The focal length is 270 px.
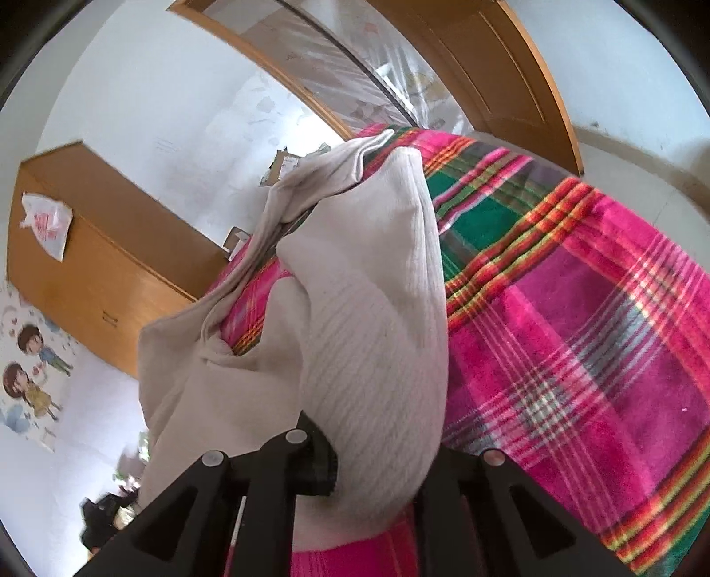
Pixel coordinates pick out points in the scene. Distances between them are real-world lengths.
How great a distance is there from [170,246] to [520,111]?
6.071 feet

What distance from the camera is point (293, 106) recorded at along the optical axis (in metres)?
1.094

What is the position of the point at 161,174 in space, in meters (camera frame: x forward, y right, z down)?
(1.124, -1.085, -0.779)

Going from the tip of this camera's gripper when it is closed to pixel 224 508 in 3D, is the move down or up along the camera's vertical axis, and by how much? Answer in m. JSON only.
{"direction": "down", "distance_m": 0.020}

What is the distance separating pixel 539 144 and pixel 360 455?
153.9cm

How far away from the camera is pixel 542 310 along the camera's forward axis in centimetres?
9.8

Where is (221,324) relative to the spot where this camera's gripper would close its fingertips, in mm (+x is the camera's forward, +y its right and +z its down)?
(269, -209, -15)

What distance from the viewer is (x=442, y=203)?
179 mm

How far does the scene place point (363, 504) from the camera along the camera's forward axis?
0.074 meters

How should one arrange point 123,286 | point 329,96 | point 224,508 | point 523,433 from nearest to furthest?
point 224,508 → point 523,433 → point 123,286 → point 329,96

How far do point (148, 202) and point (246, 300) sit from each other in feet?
4.603

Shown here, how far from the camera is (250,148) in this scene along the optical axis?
119.2cm

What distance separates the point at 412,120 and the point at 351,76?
50.7 centimetres

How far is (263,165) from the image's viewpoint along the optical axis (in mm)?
1270

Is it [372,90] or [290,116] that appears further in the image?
[372,90]

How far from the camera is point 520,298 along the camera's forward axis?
0.109 metres

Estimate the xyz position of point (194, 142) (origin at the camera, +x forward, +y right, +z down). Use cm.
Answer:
(107.8, -85.1, -90.9)

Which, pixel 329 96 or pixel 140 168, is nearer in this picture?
pixel 140 168

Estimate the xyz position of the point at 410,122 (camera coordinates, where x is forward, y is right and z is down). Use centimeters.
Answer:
(147.8, 39.1, -126.3)

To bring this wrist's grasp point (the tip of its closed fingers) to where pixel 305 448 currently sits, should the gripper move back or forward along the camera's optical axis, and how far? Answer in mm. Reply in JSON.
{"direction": "back", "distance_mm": 50}

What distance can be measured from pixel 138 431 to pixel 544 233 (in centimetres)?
179.1

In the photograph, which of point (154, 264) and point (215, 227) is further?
point (215, 227)

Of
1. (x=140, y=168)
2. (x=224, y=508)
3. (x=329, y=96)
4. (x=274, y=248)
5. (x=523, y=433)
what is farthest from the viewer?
(x=329, y=96)

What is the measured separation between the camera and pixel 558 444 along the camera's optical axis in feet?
0.229

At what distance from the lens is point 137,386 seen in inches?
49.24

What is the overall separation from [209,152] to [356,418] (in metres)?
1.582

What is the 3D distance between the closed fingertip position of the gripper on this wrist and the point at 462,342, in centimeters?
5.6
